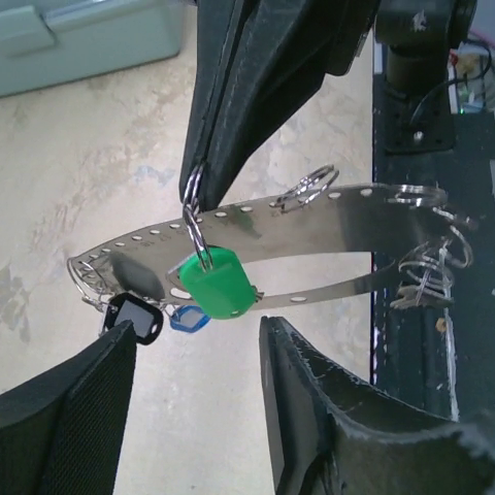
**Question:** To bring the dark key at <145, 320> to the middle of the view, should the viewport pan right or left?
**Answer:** Left.

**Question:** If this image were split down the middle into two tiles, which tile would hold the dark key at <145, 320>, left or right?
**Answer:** Left.

